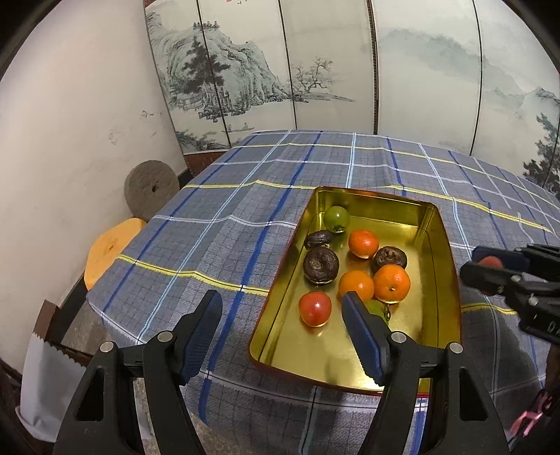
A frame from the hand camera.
What's the distance from my viewpoint to the gold tin at pixel 434,245? about 22.8 cm
From where the camera is, is the plaid tablecloth at pixel 223,224 the more distant one compared to the painted folding screen at pixel 315,69? Return a boolean. false
Please tell me the depth of the red tomato at pixel 315,308 as seen from the camera. about 18.7 cm
Which of the orange stool at pixel 111,249 and the round grey stone disc at pixel 151,184 is at the greater distance from the camera? the round grey stone disc
Q: distance between the plaid tablecloth at pixel 223,224 and the orange stool at pixel 111,249? about 59.2 cm
Would you say the spot at 170,276 lies more than 60 cm from where the camera is? Return a boolean. false
I want to know how far the spot at 406,290 is from the camera. about 18.3 cm
